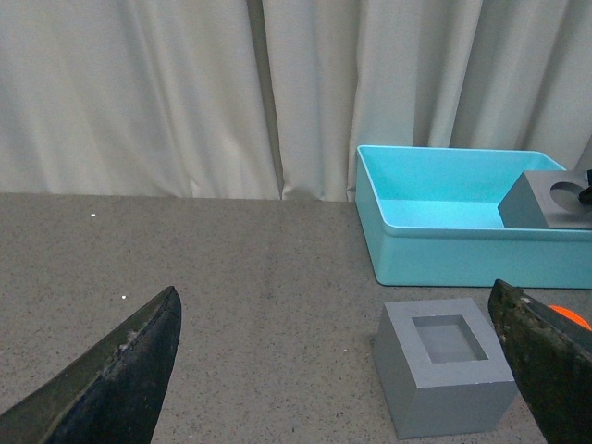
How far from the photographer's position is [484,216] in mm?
645

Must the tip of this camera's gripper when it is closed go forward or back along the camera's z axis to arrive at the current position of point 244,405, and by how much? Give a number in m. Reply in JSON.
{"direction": "forward", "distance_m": 0.246}

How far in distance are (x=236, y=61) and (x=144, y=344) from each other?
530 mm

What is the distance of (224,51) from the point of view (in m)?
0.529

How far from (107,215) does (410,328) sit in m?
0.516

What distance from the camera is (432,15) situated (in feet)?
1.701

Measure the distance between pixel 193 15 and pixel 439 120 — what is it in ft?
1.335

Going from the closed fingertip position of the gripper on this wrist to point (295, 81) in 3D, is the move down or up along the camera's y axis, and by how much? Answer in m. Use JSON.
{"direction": "up", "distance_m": 0.228}

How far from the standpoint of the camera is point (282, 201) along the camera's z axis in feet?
2.190

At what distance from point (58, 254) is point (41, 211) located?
0.478 feet

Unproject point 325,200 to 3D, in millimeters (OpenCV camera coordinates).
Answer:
(54, -50, 674)

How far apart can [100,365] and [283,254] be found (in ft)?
1.551

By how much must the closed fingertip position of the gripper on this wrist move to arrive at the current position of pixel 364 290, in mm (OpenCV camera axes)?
(80, 64, 382)

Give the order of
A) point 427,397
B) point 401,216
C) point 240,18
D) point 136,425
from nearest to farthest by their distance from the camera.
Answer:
point 136,425 → point 427,397 → point 240,18 → point 401,216

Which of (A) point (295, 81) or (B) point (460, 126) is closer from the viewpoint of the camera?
(A) point (295, 81)

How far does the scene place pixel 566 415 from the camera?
0.247ft

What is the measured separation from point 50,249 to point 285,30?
1.497 feet

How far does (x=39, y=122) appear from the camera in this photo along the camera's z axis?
592 mm

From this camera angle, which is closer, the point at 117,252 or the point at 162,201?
the point at 117,252

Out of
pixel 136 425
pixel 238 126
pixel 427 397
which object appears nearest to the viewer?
pixel 136 425

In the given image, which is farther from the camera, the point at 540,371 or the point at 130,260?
the point at 130,260

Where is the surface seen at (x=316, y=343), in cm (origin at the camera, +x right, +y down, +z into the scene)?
(2.4, 12.9, 41.0)

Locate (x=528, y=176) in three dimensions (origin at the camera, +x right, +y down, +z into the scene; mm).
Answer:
(307, -68, 483)

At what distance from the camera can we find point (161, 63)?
54.0cm

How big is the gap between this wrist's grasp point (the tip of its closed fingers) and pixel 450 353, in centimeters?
28.1

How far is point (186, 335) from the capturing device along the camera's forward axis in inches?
16.32

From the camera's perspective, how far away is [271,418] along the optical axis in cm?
33.8
